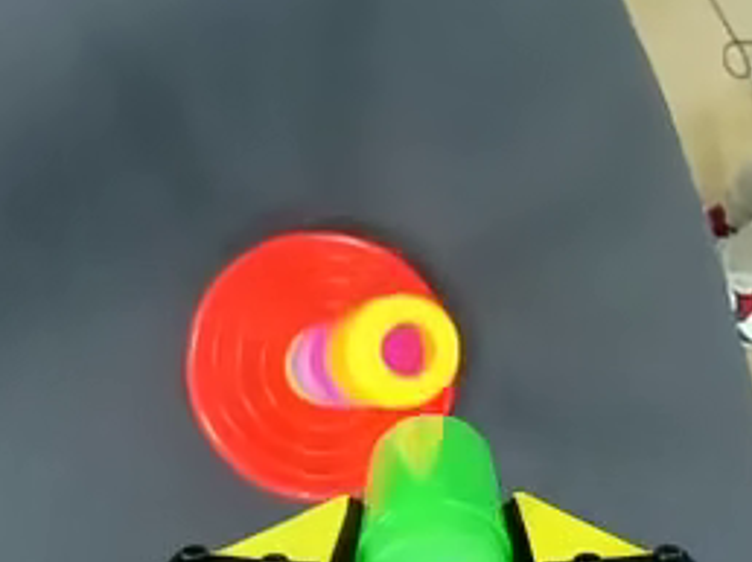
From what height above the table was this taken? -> Approx. 15.8 inches.
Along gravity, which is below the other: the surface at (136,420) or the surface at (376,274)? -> The surface at (136,420).
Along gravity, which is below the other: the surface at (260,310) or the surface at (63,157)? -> The surface at (63,157).
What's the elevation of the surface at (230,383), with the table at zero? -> Approx. 0.9 inches.
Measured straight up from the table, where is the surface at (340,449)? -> Approx. 0.9 inches.
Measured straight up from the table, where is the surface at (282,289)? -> Approx. 0.8 inches.
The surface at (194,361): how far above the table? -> Approx. 0.8 inches.
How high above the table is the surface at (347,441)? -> Approx. 0.9 inches.
